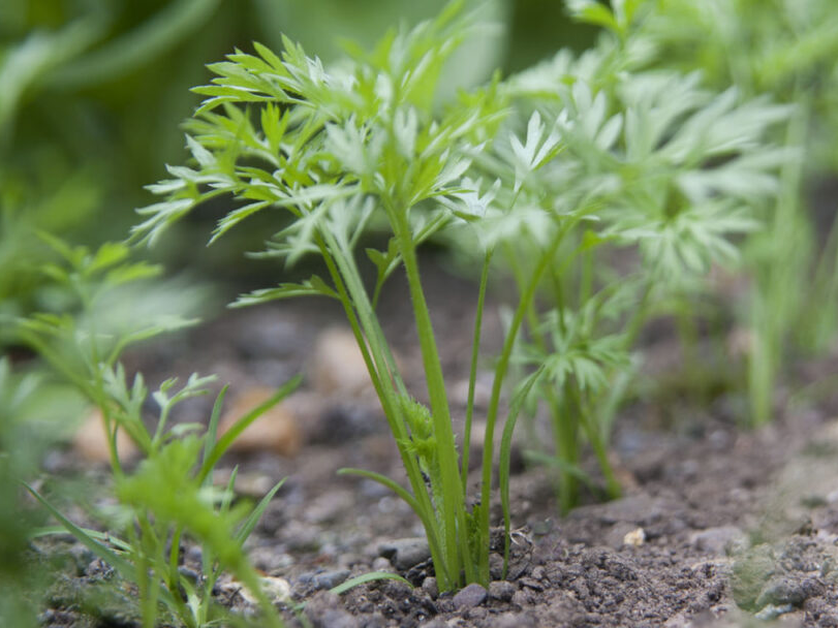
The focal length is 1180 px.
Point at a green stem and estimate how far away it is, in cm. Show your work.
Position in the image: (438, 415)
Edge pixels: (394, 203), (470, 581)
Apparent span = sqrt((470 - 394)**2 + (581 - 203)**2) = 386 px
Physical span ~ 7.3 cm
Depth = focal length * physical span / apparent span = 1180 * 7.3 / 386 = 22.3 cm
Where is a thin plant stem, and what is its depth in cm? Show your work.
Position in the image: (473, 366)
Edge pixels: (463, 487), (486, 252)
Apparent span = sqrt((486 - 463)**2 + (487 - 252)**2) = 236 px
Physical span ~ 4.5 cm
Depth = focal length * physical span / apparent span = 1180 * 4.5 / 236 = 22.5 cm
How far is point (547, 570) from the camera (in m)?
0.246
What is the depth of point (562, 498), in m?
0.292
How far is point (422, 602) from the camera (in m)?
0.234
